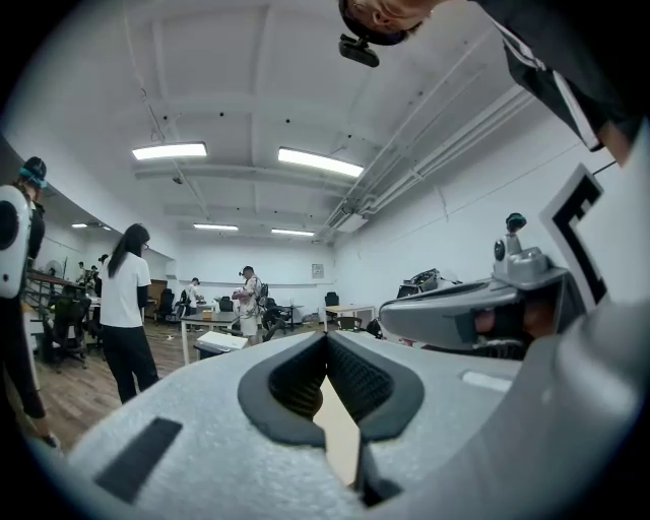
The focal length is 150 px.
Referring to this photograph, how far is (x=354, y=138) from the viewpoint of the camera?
2299 mm

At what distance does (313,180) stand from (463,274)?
3.194 meters

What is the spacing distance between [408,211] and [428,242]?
0.791 meters

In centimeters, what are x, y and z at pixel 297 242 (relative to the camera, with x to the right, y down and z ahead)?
(-111.7, -51.8, 574.0)

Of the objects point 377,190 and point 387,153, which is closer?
point 387,153

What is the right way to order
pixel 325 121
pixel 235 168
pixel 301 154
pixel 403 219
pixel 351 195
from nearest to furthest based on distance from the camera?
pixel 301 154 < pixel 325 121 < pixel 235 168 < pixel 403 219 < pixel 351 195

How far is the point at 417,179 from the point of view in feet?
6.818

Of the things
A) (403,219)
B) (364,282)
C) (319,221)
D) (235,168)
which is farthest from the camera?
(319,221)

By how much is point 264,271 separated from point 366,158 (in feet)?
14.704

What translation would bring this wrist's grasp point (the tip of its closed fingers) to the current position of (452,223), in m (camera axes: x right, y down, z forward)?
(1.959, -0.553, 1.879)

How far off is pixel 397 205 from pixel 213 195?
4.384 meters

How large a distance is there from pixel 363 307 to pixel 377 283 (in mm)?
667

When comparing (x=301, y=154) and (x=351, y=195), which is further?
(x=351, y=195)

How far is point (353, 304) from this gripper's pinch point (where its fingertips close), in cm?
468.1

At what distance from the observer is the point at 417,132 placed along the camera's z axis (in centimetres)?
195.7

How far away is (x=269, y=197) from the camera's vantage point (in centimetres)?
362.5

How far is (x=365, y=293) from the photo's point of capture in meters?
4.066

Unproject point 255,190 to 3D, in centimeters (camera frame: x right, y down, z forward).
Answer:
(-164.3, -151.4, 321.5)

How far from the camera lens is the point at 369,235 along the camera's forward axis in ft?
13.421

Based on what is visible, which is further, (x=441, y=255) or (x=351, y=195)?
(x=351, y=195)

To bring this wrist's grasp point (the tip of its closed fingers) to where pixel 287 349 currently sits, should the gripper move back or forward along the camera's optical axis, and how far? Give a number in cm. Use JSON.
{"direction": "back", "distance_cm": 3.3}

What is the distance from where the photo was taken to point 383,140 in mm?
2285

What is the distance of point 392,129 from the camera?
2.044 m

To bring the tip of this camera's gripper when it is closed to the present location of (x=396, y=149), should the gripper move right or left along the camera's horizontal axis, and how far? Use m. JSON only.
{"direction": "right", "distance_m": 1.279}

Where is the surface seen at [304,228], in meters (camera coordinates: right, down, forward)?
(-0.704, -0.878, 4.758)

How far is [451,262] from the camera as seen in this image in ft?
6.509

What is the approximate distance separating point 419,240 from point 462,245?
82.2 centimetres
